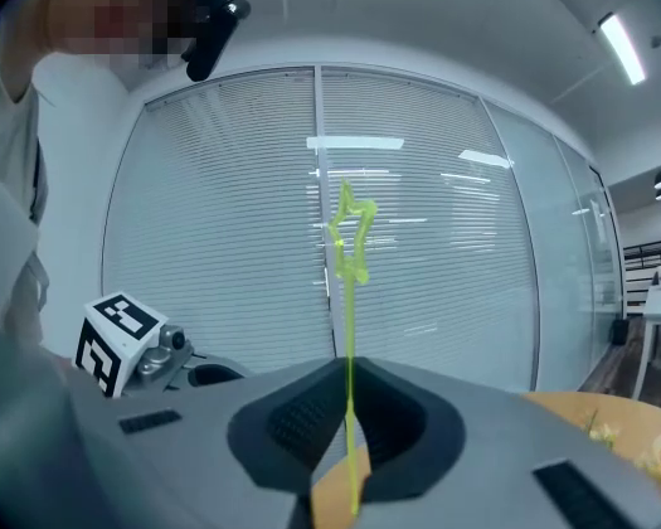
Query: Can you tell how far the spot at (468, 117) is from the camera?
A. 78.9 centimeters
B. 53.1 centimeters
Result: A
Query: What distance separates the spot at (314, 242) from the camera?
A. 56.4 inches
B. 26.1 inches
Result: B
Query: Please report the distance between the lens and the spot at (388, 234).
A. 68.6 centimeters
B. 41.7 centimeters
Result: A
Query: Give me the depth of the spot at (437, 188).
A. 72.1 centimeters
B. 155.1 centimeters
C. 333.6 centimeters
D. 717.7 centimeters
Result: A
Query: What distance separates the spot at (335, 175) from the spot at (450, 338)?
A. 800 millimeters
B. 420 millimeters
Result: A
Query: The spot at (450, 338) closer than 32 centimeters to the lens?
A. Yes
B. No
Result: B
